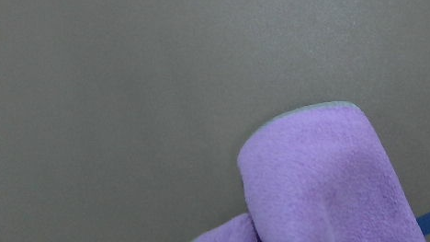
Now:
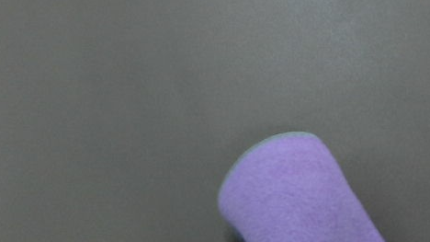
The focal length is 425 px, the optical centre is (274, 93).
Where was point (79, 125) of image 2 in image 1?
[62, 90]
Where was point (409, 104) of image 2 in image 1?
[407, 51]
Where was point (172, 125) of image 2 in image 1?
[159, 85]
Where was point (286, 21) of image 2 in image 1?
out of view
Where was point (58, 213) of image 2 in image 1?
[42, 180]
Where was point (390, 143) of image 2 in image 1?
[389, 91]
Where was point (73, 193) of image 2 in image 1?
[57, 160]
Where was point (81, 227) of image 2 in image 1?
[66, 194]
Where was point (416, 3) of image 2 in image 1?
out of view
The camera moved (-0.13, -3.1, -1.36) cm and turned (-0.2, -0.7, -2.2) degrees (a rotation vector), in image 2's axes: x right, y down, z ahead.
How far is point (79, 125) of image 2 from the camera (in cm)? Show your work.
In image 1: (62, 90)
Lens distortion: small
With the camera's turn undone = (62, 90) rotated by (0.2, 0.7, 2.2) degrees = (69, 81)
Shift in y = 81 - 125 = -44 px
Pixels from centre = 81 - 93 = -12 px
Depth = (focal length * move down - pixels from centre * move ahead) / shift = (425 * (-3.1) - (-12) * (-1.36)) / (-44) = (-1317.5 - 16.32) / (-44) = -1333.82 / (-44) = 30.3 cm
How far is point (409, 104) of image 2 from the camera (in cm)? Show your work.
In image 1: (407, 51)
Lens distortion: small
With the camera's turn undone = (407, 51) rotated by (0.2, 0.7, 2.2) degrees = (414, 55)
Shift in y = 55 - 104 = -49 px
Pixels from centre = 55 - 93 = -38 px
Depth = (focal length * move down - pixels from centre * move ahead) / shift = (425 * (-3.1) - (-38) * (-1.36)) / (-49) = (-1317.5 - 51.68) / (-49) = -1369.18 / (-49) = 27.9 cm
